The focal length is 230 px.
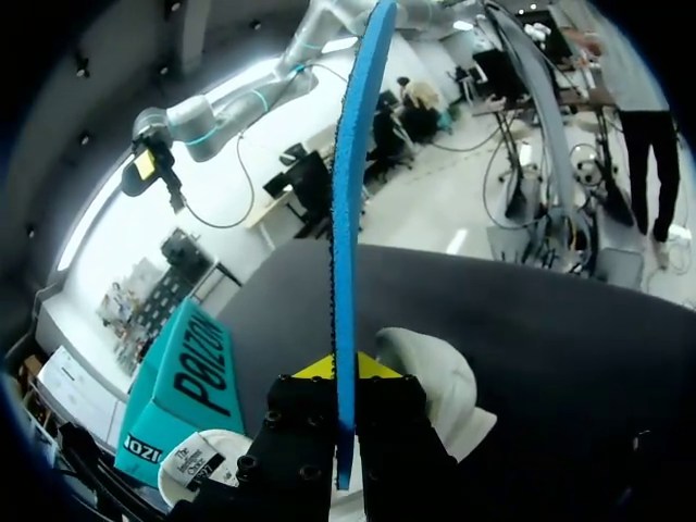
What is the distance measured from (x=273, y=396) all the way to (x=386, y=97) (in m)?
4.533

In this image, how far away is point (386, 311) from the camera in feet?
0.983

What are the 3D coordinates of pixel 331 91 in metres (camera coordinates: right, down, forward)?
(-0.321, -2.951, 3.021)

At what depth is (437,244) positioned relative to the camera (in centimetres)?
153.4

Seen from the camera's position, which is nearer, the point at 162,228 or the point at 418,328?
the point at 418,328

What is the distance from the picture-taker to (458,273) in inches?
10.60

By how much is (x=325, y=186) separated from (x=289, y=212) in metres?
1.012

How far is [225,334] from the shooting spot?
52.7 centimetres

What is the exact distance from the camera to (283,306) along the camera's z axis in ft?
1.584

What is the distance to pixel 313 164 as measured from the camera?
6.605 ft

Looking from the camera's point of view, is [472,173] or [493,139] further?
[493,139]

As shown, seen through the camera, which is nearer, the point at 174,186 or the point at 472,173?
the point at 174,186

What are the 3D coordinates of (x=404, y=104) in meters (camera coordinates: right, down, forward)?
(0.933, -2.826, 3.181)

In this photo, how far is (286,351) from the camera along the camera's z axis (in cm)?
36.0

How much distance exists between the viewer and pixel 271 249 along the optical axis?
2979 mm

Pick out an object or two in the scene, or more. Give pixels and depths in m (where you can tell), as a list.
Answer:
- insole [350,218]
- shoe [436,376]: 0.105 m

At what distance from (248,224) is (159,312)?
1.543 meters

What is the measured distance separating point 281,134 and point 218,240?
1721 mm
